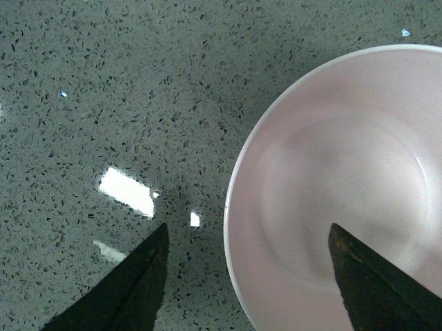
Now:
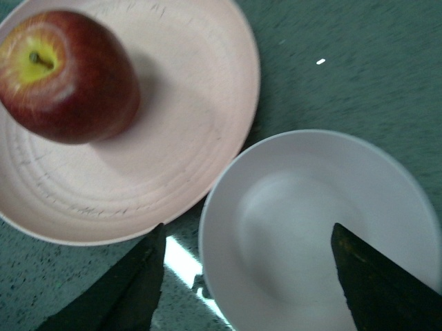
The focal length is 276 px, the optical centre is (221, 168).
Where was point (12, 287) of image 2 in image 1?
out of view
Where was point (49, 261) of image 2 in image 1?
out of view
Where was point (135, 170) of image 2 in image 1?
out of view
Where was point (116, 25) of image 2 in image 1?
out of view
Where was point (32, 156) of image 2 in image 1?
out of view
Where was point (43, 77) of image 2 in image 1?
out of view
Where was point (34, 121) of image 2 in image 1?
out of view
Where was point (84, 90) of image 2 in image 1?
out of view
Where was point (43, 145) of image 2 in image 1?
out of view
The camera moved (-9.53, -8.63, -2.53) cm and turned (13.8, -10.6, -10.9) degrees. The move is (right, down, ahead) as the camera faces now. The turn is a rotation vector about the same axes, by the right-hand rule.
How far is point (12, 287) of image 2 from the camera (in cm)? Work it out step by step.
In image 1: out of view, so can't triangulate
Estimated depth ≈ 20.3 cm
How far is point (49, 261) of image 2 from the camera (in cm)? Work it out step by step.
In image 1: out of view, so can't triangulate
Estimated depth ≈ 20.5 cm
